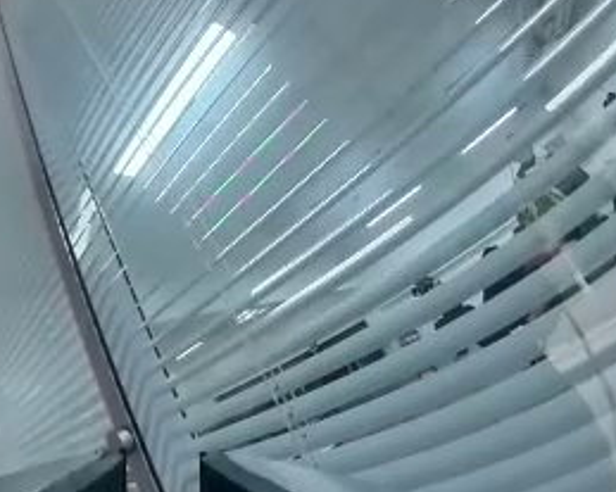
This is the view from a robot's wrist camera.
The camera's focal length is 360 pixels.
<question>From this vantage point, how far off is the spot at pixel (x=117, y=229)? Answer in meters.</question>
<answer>0.319</answer>
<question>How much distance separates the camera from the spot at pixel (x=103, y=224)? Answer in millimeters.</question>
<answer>327</answer>
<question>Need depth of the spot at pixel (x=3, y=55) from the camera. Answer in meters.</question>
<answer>0.463</answer>
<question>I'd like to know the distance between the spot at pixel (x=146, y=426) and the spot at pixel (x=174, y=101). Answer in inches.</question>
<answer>11.8</answer>
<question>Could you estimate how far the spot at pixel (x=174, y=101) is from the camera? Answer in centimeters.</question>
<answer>29.0</answer>
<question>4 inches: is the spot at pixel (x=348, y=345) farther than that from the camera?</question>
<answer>Yes.</answer>
